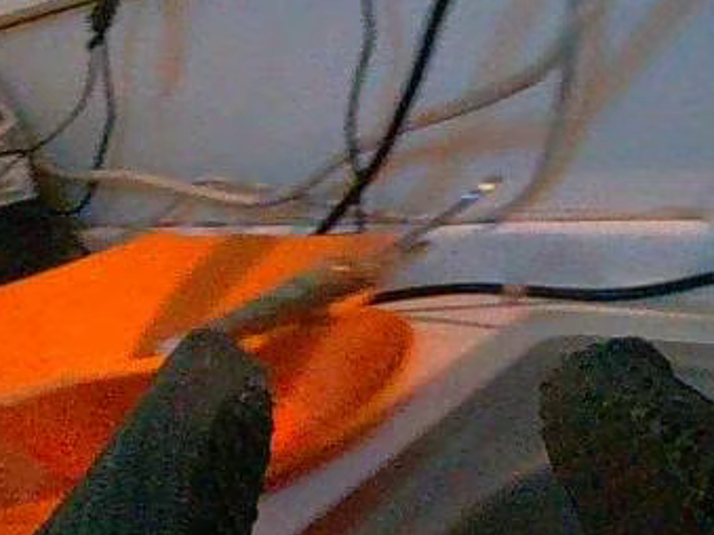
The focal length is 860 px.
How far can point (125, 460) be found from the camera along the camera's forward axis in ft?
0.241

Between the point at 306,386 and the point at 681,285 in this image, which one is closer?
the point at 306,386

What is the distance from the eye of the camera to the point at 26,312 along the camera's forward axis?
0.351m

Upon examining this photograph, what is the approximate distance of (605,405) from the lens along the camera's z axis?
0.090 metres

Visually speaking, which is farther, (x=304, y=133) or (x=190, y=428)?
(x=304, y=133)

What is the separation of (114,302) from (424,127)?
6.63 inches

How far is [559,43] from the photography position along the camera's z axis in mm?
363

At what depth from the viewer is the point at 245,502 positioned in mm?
85

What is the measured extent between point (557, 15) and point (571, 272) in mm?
115

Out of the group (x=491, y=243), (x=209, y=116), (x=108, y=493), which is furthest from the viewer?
(x=209, y=116)

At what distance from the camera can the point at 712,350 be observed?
313mm

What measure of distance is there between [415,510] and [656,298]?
0.175 m

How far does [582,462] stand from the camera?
0.095 m

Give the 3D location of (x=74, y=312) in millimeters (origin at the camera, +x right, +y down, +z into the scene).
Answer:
(-121, 20, 361)

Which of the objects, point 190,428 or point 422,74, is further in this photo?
point 422,74

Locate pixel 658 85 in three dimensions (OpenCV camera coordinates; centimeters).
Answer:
(12.3, -7.5, 35.1)

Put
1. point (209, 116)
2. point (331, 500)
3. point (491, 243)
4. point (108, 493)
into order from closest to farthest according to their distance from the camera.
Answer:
1. point (108, 493)
2. point (331, 500)
3. point (491, 243)
4. point (209, 116)

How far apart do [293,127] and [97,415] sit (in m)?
0.267

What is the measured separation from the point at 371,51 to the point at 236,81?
101 millimetres

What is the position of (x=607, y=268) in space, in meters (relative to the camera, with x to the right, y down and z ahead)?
(0.113, 0.001, 0.385)

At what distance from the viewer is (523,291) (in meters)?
0.403

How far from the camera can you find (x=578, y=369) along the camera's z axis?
100mm

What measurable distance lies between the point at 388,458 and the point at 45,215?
0.405m
